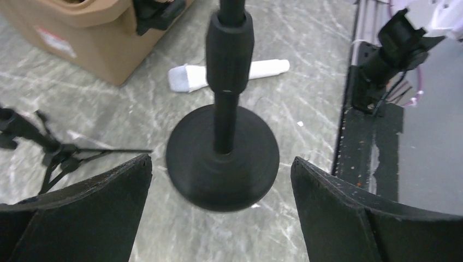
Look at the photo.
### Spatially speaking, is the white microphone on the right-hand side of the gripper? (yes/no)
No.

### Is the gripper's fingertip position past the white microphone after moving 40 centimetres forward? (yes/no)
Yes.

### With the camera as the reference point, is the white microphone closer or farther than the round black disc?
farther

